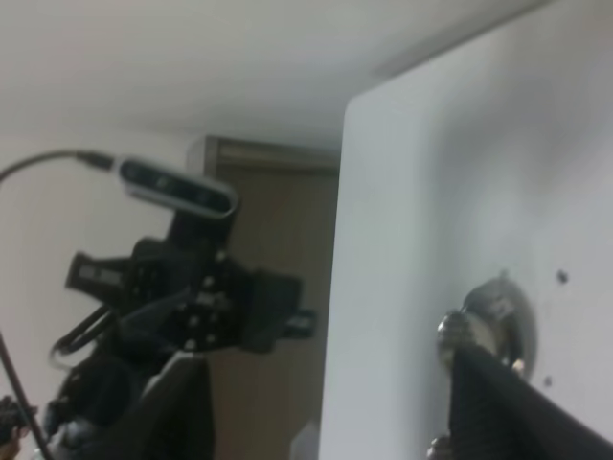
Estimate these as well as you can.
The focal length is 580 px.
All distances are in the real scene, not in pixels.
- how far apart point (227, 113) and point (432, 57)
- 13.1 inches
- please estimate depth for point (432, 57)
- 24.6 inches
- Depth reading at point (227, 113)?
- 33.2 inches
